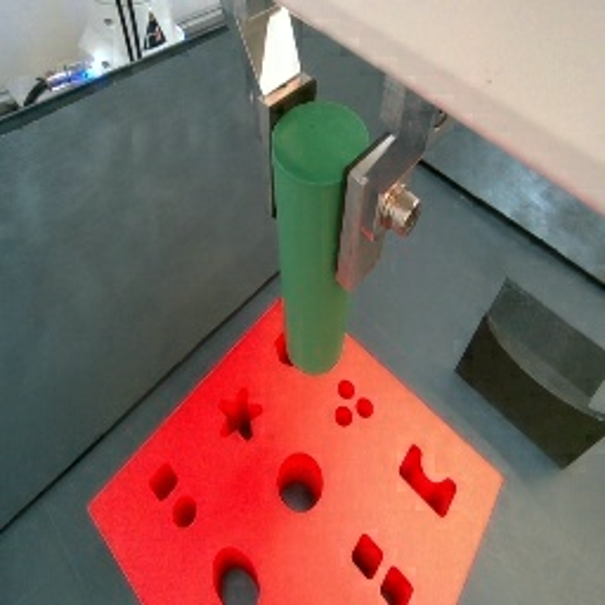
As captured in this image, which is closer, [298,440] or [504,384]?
[298,440]

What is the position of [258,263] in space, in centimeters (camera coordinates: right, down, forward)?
(-4.3, -3.7, 43.6)

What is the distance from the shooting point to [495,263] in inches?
19.25

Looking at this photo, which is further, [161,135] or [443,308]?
[443,308]

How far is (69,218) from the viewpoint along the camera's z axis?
0.33 meters

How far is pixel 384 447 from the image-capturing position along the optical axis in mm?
304

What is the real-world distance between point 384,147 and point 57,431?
337 millimetres

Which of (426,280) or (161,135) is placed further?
(426,280)

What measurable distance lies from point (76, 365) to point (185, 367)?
0.10 meters

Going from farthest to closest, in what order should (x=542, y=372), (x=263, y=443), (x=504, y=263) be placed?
(x=504, y=263), (x=542, y=372), (x=263, y=443)

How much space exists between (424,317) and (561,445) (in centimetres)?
16.1

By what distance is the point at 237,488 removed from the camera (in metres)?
0.28

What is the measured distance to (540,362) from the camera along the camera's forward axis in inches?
16.02

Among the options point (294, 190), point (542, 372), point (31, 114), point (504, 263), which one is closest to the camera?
point (294, 190)

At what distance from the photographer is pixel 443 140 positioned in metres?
0.57

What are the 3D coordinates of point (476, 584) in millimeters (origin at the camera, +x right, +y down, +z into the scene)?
(150, 174, 304)

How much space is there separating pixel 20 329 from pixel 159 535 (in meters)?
0.18

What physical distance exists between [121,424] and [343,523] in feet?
0.73

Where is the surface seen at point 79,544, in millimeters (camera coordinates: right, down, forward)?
(-179, 149, 303)

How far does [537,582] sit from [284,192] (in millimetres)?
342

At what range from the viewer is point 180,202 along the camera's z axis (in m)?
0.38

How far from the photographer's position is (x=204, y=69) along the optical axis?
1.295 ft

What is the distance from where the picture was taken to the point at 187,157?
1.268 feet
